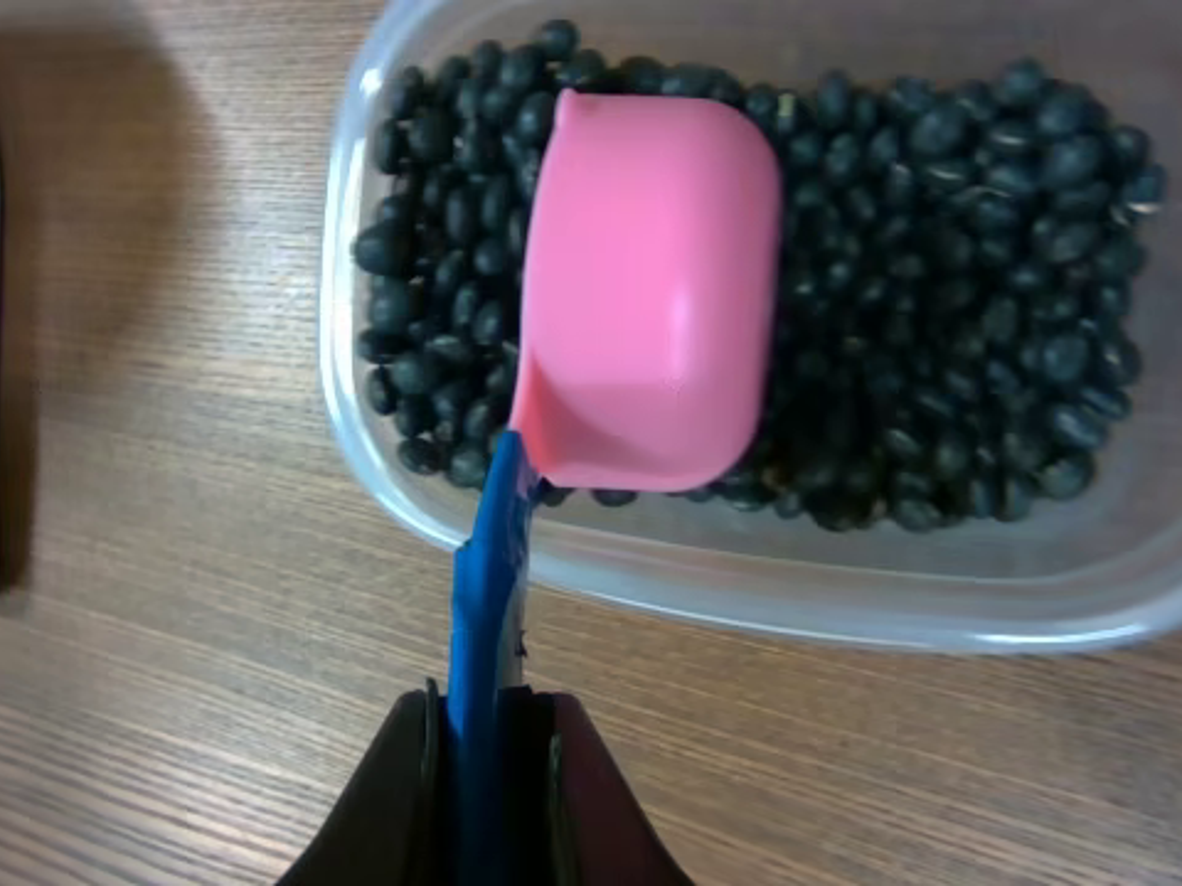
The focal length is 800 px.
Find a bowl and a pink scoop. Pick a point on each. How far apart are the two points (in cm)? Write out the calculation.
Bowl: at (1124, 562), depth ≈ 11.8 cm
Pink scoop: at (604, 242), depth ≈ 12.0 cm
Difference in the image plane ≈ 9.1 cm
Depth difference = 12.0 - 11.8 = 0.2 cm
Total distance = √(difference in the image plane² + depth difference²) = √(9.1² + 0.2²) = 9.1 cm
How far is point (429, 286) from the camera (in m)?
0.154
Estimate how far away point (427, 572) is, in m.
0.233
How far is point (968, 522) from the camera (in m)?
0.157
